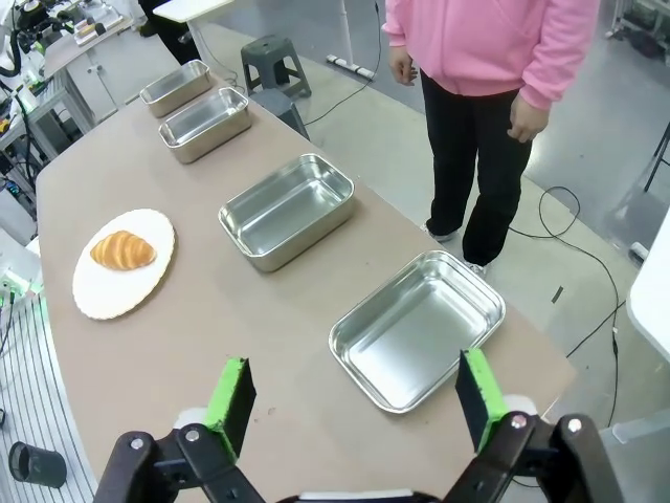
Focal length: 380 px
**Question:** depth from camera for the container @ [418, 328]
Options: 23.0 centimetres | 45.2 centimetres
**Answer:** 45.2 centimetres

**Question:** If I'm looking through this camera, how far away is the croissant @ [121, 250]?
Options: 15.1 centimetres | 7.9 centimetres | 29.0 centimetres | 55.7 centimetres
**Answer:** 55.7 centimetres

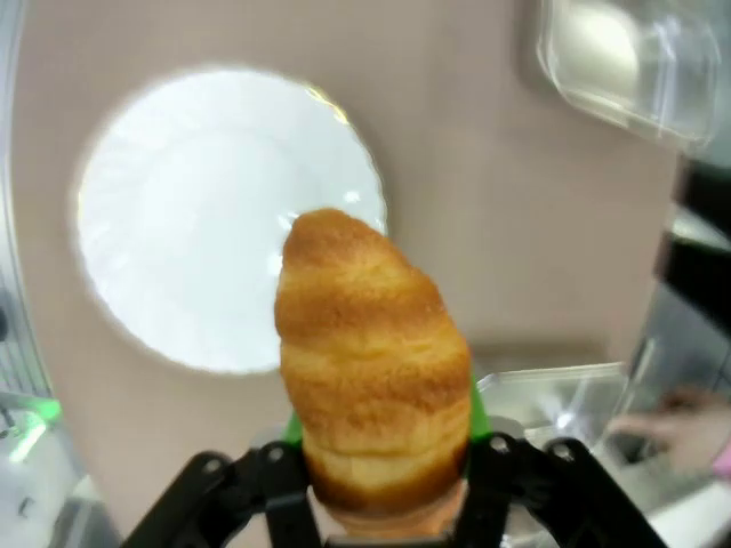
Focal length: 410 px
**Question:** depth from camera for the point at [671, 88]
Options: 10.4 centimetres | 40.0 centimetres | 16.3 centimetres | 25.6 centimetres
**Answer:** 25.6 centimetres

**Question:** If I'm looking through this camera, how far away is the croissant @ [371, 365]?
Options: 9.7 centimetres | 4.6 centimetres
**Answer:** 9.7 centimetres

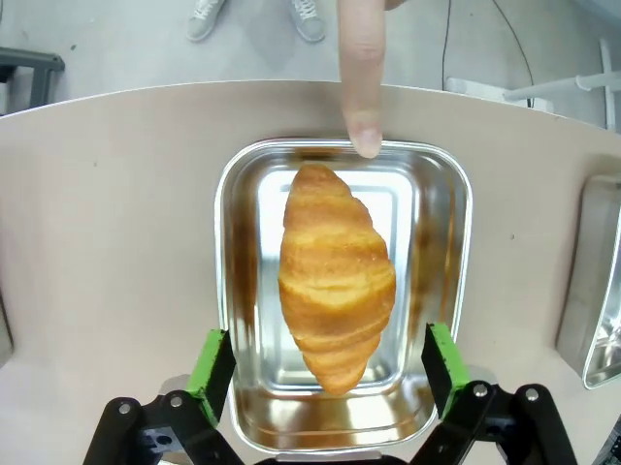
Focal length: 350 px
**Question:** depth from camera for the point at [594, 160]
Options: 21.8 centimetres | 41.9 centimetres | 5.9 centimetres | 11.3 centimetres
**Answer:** 21.8 centimetres

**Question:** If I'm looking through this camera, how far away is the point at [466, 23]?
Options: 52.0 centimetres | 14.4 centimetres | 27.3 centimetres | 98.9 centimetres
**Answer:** 98.9 centimetres

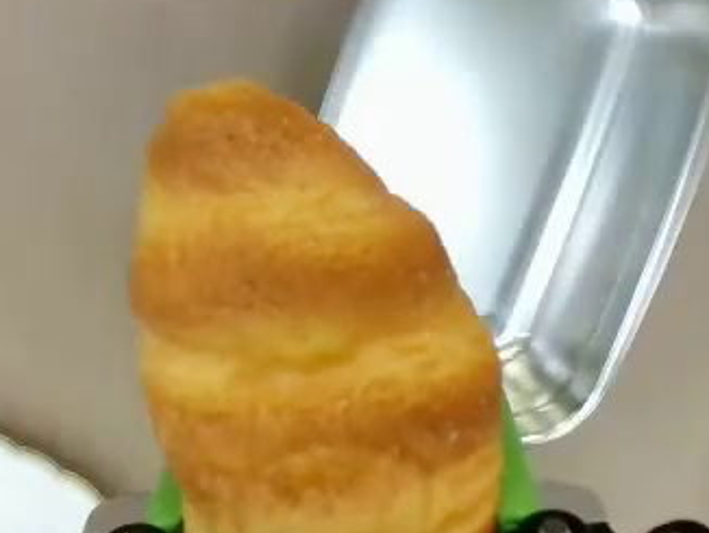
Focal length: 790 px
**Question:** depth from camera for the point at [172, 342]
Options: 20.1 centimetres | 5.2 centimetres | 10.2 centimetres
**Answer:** 10.2 centimetres

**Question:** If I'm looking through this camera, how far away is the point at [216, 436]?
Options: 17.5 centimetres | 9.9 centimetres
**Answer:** 9.9 centimetres

